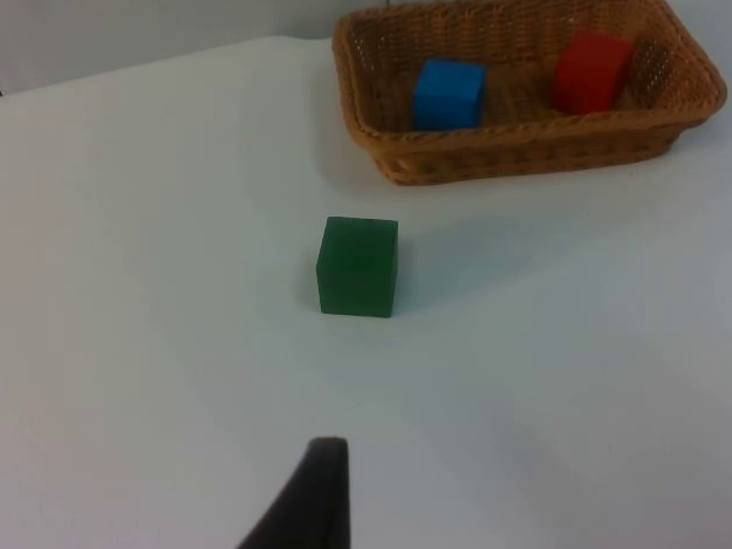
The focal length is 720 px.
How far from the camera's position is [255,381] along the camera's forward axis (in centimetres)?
46.9

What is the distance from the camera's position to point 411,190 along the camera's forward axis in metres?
0.59

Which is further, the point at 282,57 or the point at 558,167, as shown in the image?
the point at 282,57

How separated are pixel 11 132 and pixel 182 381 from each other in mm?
334

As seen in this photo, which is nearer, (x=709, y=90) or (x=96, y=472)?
(x=96, y=472)

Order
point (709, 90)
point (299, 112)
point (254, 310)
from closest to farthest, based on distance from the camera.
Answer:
point (254, 310)
point (709, 90)
point (299, 112)

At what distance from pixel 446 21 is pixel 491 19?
4.0cm

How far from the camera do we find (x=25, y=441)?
44.6 centimetres

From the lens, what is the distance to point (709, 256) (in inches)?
20.77

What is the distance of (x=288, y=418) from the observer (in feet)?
1.48

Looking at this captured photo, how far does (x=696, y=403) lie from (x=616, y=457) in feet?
0.22

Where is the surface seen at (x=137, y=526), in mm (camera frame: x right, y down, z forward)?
(-129, 143, 408)

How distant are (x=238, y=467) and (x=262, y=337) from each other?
96 millimetres

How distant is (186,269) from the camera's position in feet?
1.76

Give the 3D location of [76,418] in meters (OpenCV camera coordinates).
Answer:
(-0.182, 0.091, 0.456)

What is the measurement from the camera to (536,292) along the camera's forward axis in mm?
511

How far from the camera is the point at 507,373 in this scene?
1.532ft

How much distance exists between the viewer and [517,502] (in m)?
0.41

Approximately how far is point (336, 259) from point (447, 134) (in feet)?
0.44

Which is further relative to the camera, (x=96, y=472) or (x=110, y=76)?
(x=110, y=76)

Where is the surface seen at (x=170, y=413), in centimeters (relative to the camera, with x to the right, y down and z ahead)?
(-12.4, 8.8, 45.5)

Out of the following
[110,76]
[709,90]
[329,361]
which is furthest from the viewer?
[110,76]

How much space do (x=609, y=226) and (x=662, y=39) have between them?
0.616ft
